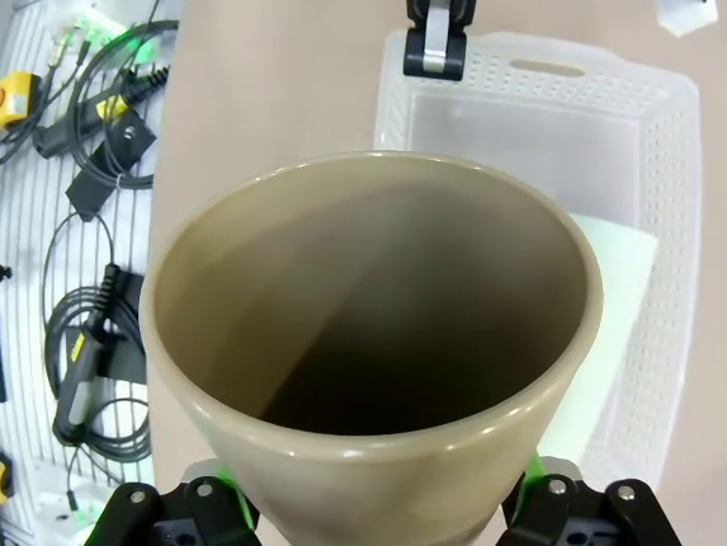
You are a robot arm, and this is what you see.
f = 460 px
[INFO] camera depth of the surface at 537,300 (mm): 96
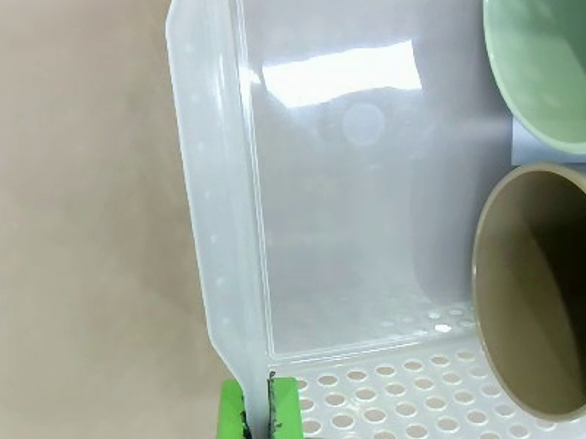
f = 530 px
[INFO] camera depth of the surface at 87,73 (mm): 161
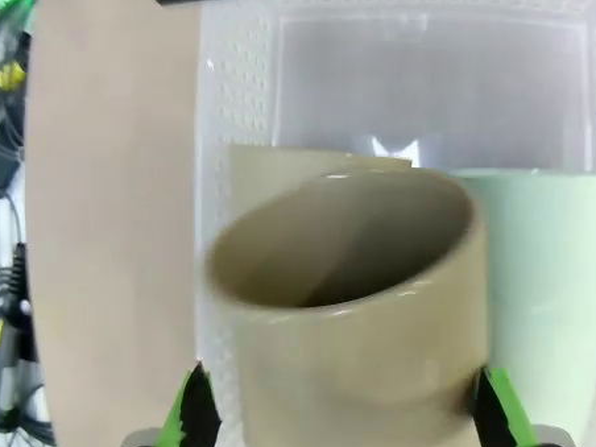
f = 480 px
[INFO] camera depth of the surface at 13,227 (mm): 526
